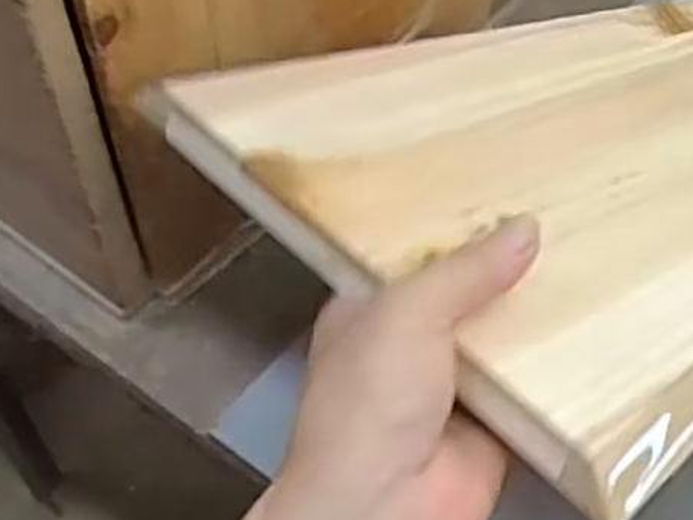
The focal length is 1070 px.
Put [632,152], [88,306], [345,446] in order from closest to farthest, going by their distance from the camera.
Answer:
[345,446], [632,152], [88,306]

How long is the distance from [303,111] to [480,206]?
3.24 inches

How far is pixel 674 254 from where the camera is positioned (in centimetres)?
42.1

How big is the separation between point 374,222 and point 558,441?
0.10 meters

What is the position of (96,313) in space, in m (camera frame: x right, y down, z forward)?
(-0.131, 0.028, 0.597)

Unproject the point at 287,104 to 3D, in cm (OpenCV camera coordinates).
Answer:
(-2.3, -6.4, 44.0)

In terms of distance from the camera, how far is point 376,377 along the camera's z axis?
330 millimetres

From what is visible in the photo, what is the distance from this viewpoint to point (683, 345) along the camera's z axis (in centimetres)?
37.8

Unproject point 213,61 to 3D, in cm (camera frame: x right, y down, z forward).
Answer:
(-6.2, -9.5, 51.7)

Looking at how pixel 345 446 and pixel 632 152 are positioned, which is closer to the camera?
pixel 345 446

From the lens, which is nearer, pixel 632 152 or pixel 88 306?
pixel 632 152

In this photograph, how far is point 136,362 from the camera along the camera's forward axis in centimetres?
57.5

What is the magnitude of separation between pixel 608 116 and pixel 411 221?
0.16 meters

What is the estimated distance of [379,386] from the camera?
1.079ft

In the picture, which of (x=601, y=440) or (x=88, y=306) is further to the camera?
(x=88, y=306)

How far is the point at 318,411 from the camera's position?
327 millimetres

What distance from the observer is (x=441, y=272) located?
0.35m

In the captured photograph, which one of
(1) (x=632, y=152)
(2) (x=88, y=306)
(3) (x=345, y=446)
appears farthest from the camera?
(2) (x=88, y=306)

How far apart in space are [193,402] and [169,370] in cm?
2.4

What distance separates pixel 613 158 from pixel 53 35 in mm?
243

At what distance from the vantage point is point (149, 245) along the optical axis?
1.852 ft

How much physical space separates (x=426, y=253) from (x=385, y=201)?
0.120 feet

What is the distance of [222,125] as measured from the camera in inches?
16.19
